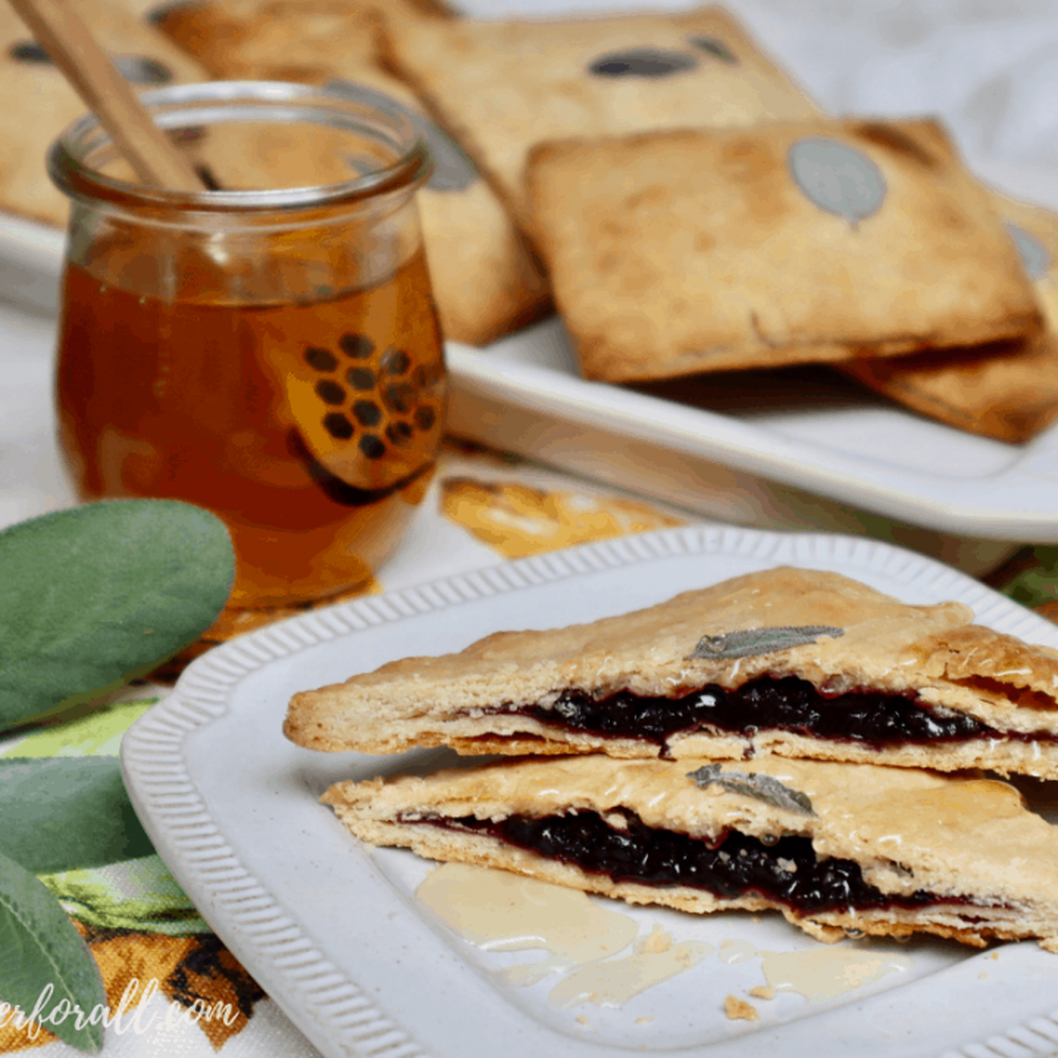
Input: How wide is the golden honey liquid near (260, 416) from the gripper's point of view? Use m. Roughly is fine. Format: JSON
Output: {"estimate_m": 0.07}
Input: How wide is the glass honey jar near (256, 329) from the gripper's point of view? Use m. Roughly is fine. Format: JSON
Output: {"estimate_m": 0.07}
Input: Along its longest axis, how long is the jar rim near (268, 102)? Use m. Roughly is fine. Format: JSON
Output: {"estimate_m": 0.07}
